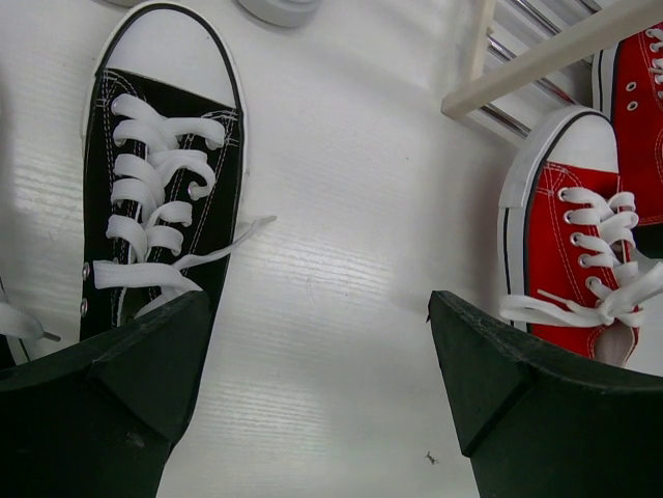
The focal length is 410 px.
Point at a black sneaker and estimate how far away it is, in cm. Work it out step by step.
Pixel: (164, 127)
Edge pixels: (84, 171), (242, 172)
Size in pixels = √((242 - 84)² + (172 - 171)²) = 158 px
Actual size ≈ 8.1 cm
Distance from the camera = focal length × actual size / size in pixels = 410 × 8.1 / 158 = 21.0 cm
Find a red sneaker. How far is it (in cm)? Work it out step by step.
Pixel: (574, 284)
Edge pixels: (498, 236), (632, 236)
Size in pixels = 632 - 498 = 134 px
Actual size ≈ 9.0 cm
Distance from the camera = focal length × actual size / size in pixels = 410 × 9.0 / 134 = 27.5 cm
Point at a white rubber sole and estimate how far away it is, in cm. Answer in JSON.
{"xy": [523, 173], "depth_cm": 28.9}
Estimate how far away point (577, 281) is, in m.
0.278
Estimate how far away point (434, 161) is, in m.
0.343
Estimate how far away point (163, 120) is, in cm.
19.7
